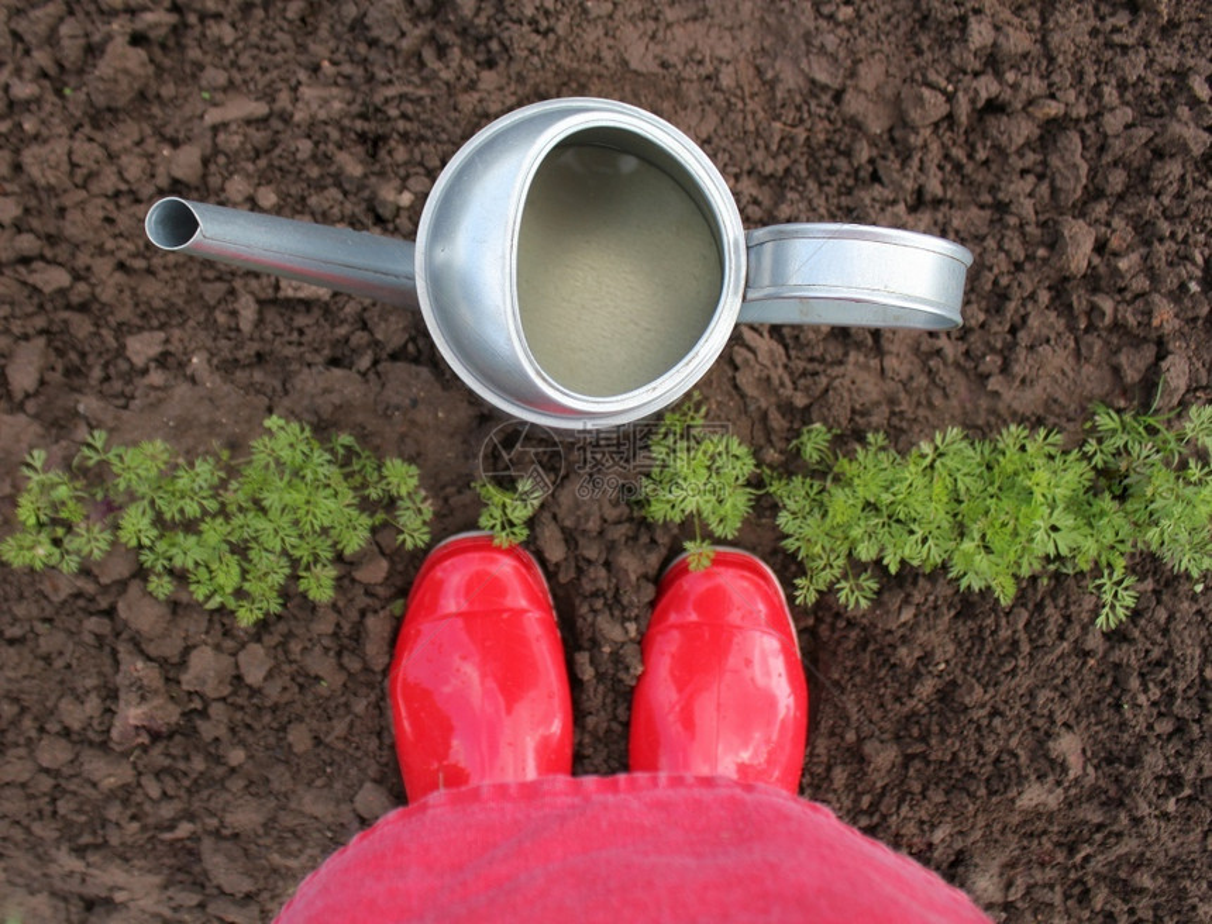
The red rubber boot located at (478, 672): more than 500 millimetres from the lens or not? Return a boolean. true
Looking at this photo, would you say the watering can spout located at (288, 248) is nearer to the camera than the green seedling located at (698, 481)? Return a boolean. true
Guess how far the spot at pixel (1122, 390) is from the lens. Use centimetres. 74.4 centimetres
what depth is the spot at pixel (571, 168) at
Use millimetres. 581 millimetres
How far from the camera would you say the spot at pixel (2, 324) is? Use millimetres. 725 millimetres
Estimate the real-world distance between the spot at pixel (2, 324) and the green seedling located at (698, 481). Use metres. 0.435 metres
